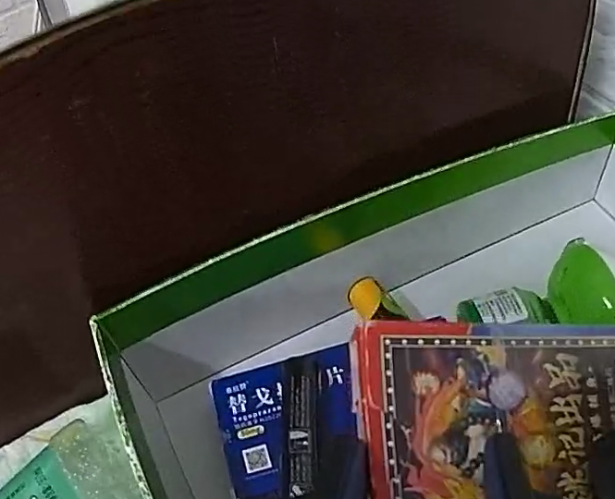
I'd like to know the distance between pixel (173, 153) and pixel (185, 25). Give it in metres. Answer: Straight-line distance, pixel (173, 153) to pixel (185, 25): 0.043 m.
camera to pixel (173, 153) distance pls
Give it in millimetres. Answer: In camera coordinates, pixel (173, 153) has a depth of 183 mm.
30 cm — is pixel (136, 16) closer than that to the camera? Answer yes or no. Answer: yes
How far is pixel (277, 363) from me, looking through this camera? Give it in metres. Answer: The camera is separated from pixel (277, 363) by 0.231 m.
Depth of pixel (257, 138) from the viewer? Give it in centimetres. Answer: Pixel (257, 138) has a depth from the camera of 19.6 cm.
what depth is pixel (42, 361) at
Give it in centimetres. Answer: Along the camera's viewing axis, pixel (42, 361) is 20.5 cm out.
